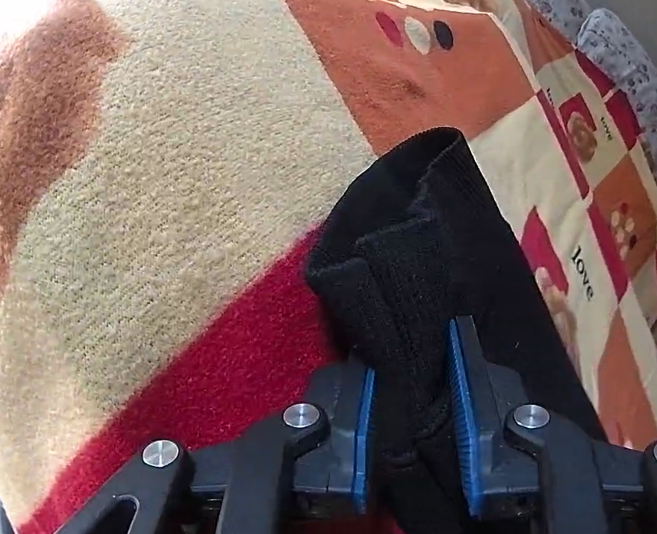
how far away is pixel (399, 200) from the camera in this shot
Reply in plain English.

About 15.0 cm.

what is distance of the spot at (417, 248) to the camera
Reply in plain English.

13.1 cm from the camera.

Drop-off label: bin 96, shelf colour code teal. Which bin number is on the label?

The label says bin 96.

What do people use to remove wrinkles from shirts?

An iron

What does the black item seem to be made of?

Knitted fabric

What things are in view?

Patterned blanket, black cloth item, gripper jaws, grey patterned fabric

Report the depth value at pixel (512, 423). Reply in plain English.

I'd estimate 7.6 cm.

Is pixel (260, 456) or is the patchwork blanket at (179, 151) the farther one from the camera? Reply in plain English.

Probably the patchwork blanket at (179, 151).

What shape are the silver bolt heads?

Round

